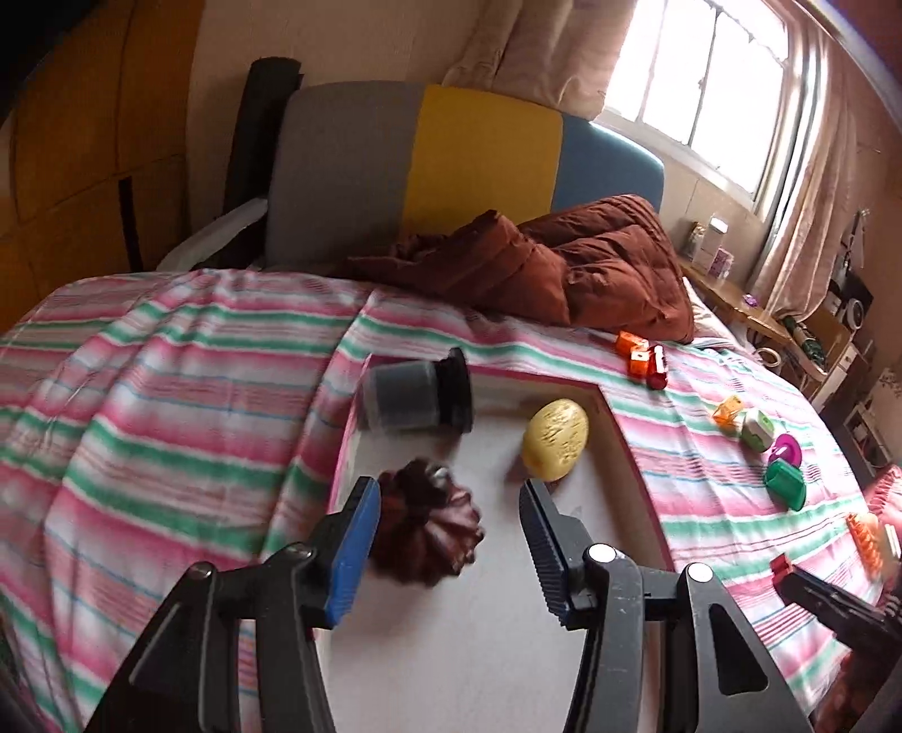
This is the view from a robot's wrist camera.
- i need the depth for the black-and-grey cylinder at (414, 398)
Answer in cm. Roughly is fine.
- Maybe 21 centimeters.
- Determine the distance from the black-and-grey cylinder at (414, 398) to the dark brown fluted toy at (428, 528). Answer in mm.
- ~84 millimeters
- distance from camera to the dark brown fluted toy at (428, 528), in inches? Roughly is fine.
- 6 inches or so.
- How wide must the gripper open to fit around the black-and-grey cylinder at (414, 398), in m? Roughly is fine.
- That'd be about 0.05 meters.
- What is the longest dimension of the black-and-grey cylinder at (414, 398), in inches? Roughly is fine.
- I make the black-and-grey cylinder at (414, 398) about 3 inches.
